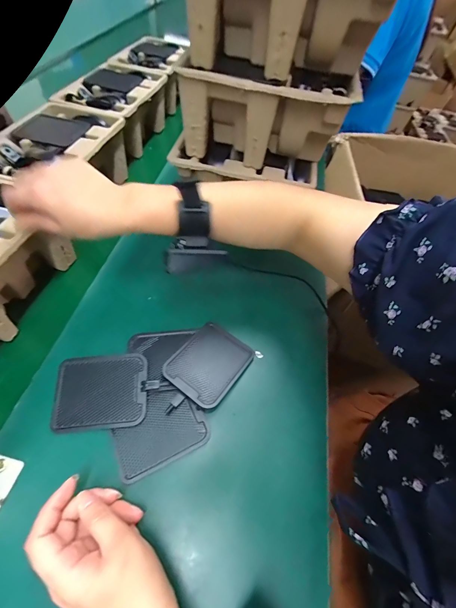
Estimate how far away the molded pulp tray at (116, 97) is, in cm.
60.8
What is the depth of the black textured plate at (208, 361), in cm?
35.0
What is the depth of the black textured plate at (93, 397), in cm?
31.5
